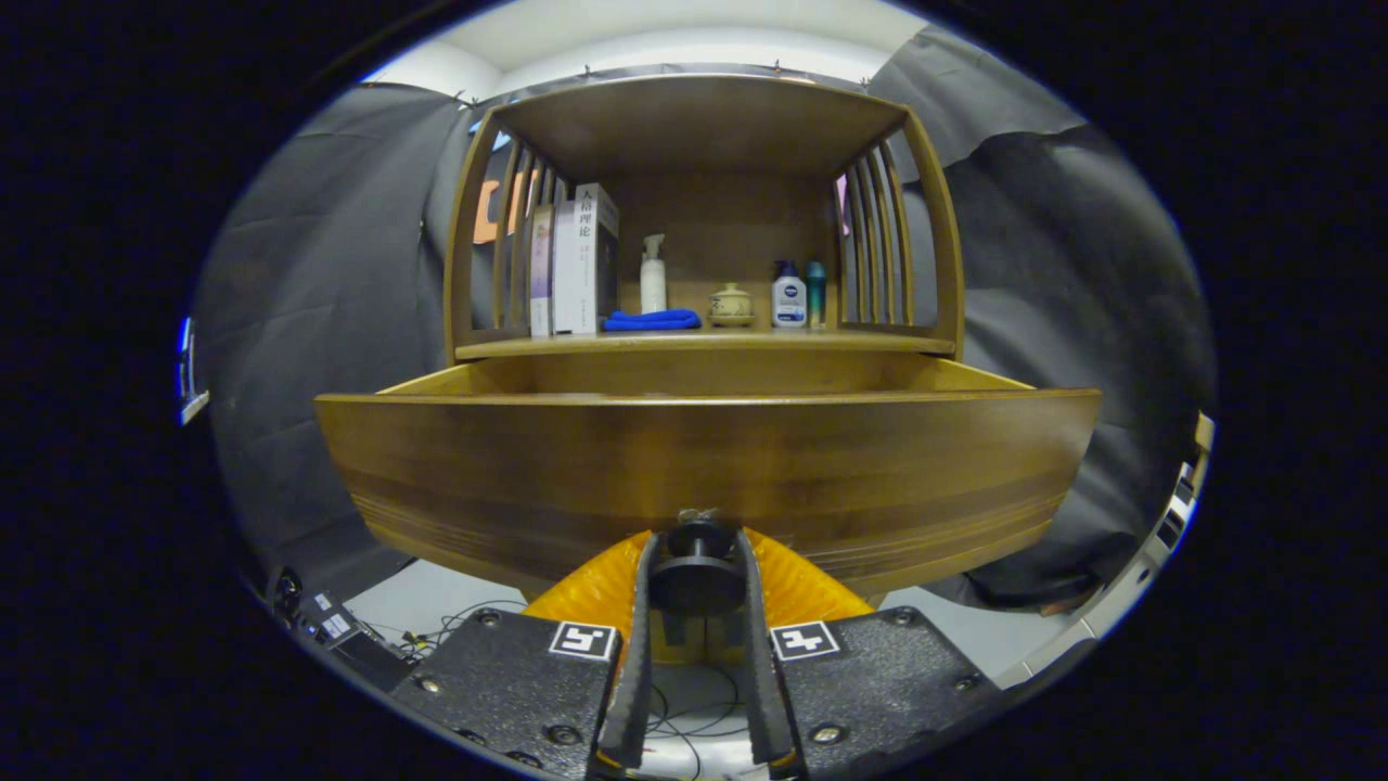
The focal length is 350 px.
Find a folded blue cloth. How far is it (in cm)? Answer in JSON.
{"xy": [652, 320], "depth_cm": 49.4}
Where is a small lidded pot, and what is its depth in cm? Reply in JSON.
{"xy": [731, 305], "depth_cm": 55.5}
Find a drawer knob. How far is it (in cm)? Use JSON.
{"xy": [696, 570], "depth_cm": 10.2}
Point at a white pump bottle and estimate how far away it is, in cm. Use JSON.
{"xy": [653, 278], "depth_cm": 57.2}
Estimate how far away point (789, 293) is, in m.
0.589
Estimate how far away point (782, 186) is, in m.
0.565
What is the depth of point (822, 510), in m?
0.143
